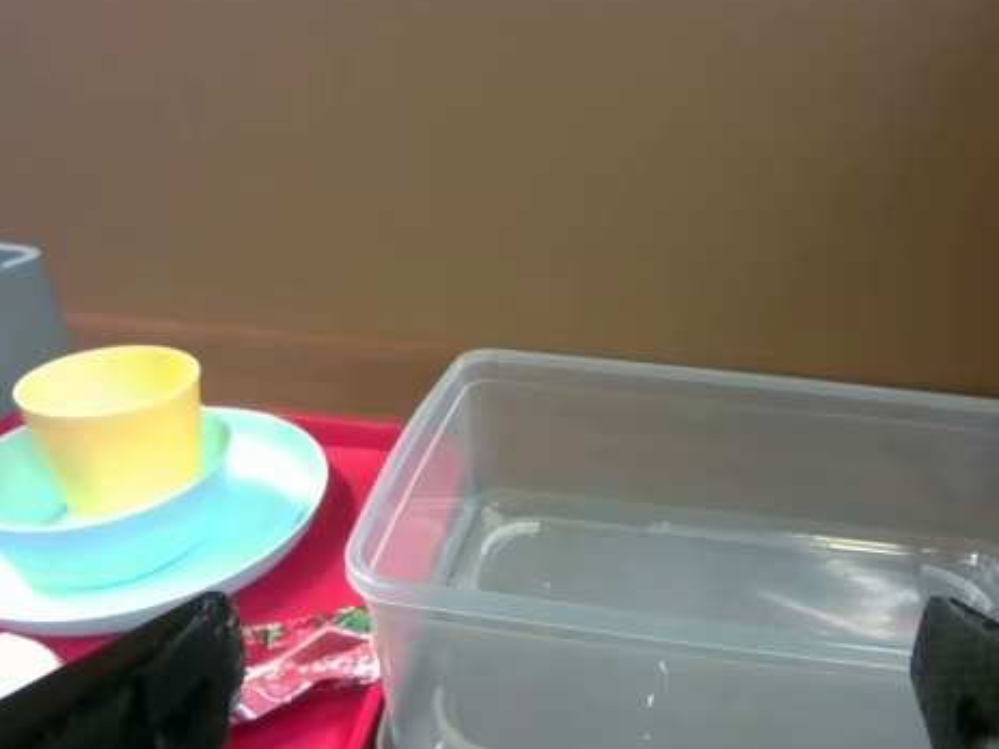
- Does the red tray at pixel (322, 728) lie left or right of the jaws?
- Pretty sure it's left.
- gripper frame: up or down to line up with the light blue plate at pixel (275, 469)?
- You'd move down.
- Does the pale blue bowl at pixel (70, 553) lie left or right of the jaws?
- Pretty sure it's left.
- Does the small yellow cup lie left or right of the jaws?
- Pretty sure it's left.
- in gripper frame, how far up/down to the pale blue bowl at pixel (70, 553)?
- Shift 12.6 cm down.
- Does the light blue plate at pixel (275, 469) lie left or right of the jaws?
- Pretty sure it's left.
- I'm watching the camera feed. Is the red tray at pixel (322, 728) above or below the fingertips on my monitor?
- The red tray at pixel (322, 728) appears below the fingertips in the shot.
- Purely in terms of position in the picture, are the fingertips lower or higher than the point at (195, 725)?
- In the picture, the fingertips appear higher than the point at (195, 725).
